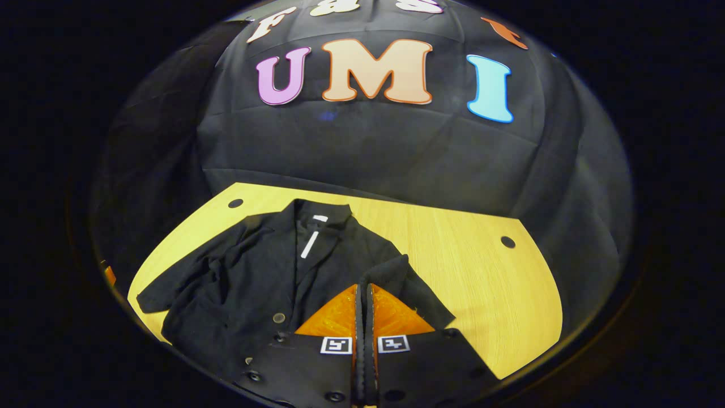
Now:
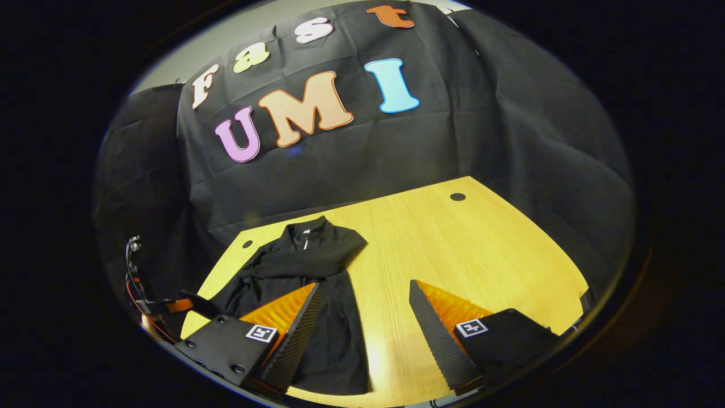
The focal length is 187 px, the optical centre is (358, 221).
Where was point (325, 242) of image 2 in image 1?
[343, 247]
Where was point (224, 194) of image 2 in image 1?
[235, 135]
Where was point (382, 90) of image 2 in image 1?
[478, 87]
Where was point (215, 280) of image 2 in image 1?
[177, 243]
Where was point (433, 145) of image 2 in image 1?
[502, 170]
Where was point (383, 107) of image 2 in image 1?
[470, 105]
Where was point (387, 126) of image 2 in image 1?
[466, 128]
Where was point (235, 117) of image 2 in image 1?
[287, 55]
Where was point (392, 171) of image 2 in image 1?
[445, 179]
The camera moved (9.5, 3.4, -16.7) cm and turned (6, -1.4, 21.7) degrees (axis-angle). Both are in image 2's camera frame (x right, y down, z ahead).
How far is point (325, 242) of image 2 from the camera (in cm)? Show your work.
Same point in image 1: (343, 247)
Lens distortion: small
Corrected for the turn = (343, 247) rotated by (-6, 1.4, -21.7) degrees = (362, 270)
Shift in x = 362 − 325 = 37 px
Pixels from centre = 362 − 358 = 4 px
Depth = (focal length × move right − pixels from centre × move ahead) / shift = (187 × 9.5 − 4 × (-16.7)) / 37 = (1776.5 − (-66.8)) / 37 = 1843.3 / 37 = 49.8 cm
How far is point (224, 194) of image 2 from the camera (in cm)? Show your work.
Same point in image 1: (235, 135)
Lens distortion: too large to triangulate
Depth by eye ≈ 86.1 cm
